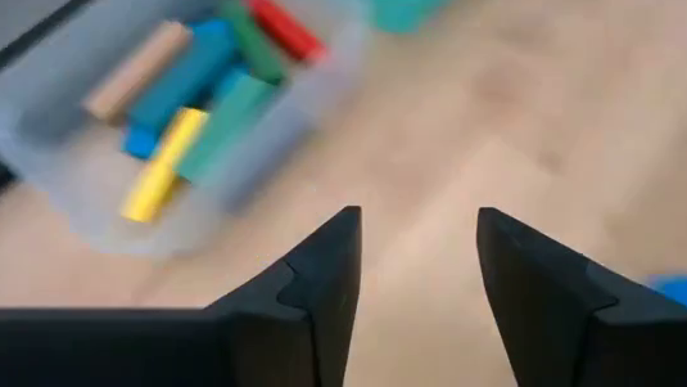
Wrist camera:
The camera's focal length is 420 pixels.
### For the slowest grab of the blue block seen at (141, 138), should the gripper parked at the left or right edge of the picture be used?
right

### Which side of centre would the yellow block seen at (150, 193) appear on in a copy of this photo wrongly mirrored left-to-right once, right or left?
right

